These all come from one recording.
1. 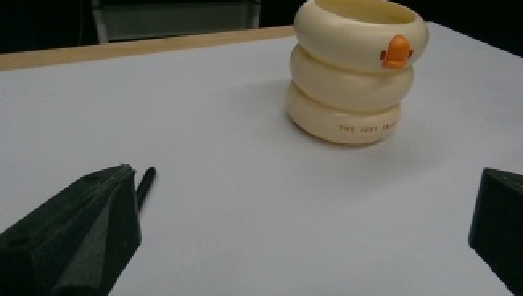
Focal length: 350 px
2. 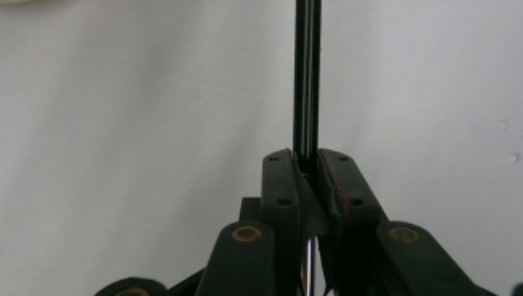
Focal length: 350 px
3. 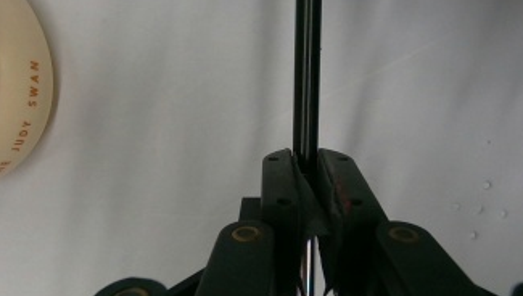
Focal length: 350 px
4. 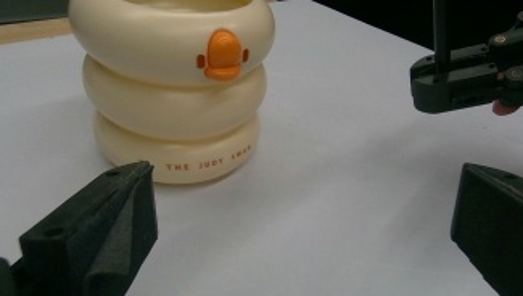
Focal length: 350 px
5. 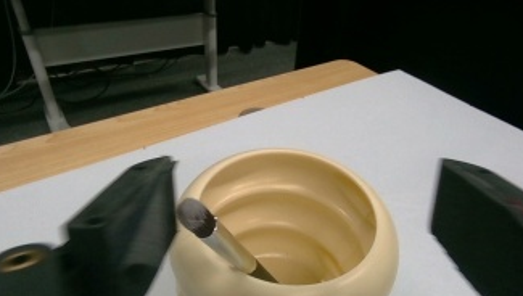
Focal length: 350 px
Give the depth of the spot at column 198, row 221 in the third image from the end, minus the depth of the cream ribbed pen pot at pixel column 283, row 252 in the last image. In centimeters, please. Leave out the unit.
-5.8

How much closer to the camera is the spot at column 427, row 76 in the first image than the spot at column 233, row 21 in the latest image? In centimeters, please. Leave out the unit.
175.0

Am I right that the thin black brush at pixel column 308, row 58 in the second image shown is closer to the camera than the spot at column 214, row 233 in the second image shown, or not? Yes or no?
Yes.

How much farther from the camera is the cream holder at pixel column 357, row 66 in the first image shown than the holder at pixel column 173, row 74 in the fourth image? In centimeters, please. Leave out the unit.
8.9

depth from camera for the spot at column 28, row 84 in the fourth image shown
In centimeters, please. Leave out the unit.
27.4

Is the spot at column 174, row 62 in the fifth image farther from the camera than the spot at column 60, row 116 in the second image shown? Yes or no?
Yes.

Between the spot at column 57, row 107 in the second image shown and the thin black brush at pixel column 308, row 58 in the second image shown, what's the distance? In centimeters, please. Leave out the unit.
12.0

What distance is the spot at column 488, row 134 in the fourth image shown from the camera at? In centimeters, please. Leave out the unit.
31.2

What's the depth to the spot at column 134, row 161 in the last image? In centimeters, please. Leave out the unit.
32.1

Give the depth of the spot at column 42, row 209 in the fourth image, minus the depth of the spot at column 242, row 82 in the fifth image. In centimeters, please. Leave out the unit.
-183.1

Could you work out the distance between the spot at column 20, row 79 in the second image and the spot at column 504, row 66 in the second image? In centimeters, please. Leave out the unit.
20.6

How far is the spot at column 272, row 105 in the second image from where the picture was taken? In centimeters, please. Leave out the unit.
15.0

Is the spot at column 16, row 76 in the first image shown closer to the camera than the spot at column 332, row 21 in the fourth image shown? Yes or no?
Yes.

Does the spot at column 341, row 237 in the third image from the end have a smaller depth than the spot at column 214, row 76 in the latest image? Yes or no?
Yes.

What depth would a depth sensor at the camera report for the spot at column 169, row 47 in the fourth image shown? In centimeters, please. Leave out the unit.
15.1

